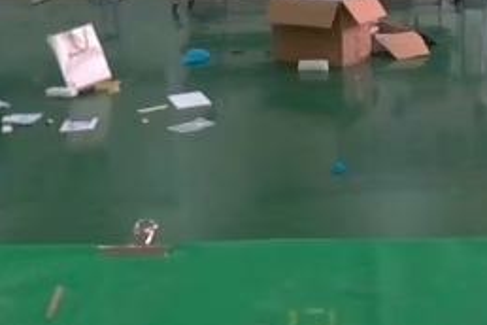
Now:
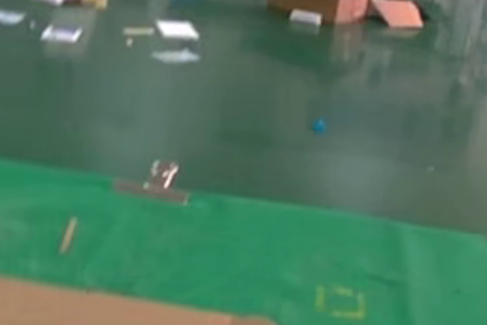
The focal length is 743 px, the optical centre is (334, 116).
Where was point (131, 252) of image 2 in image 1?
[112, 307]
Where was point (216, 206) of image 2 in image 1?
[195, 253]
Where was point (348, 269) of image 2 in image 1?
[320, 289]
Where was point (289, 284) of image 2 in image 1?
[263, 312]
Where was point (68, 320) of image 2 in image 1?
out of view
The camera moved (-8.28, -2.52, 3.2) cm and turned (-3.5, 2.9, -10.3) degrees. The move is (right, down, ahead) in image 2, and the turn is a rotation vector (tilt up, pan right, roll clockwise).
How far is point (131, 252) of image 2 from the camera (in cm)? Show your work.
Match in image 1: (112, 307)
Lens distortion: small
Without the rotation = (112, 307) rotated by (3.5, -2.9, 10.3) degrees = (47, 216)
Parallax in x = 47 - 131 = -84 px
Pixels from centre = 47 - 334 = -287 px
Depth = (focal length · move right - pixels from centre · move ahead) / parallax = (743 · (-8.28) - (-287) · 3.2) / (-84) = (-6152.04 - (-918.4)) / (-84) = -5233.64 / (-84) = 62.3 cm
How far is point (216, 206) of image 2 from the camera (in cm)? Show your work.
Match in image 1: (195, 253)
Lens distortion: small
Without the rotation = (195, 253) rotated by (3.5, -2.9, 10.3) degrees = (139, 178)
Parallax in x = 139 - 216 = -77 px
Pixels from centre = 139 - 334 = -195 px
Depth = (focal length · move right - pixels from centre · move ahead) / parallax = (743 · (-8.28) - (-195) · 3.2) / (-77) = (-6152.04 - (-624)) / (-77) = -5528.04 / (-77) = 71.8 cm
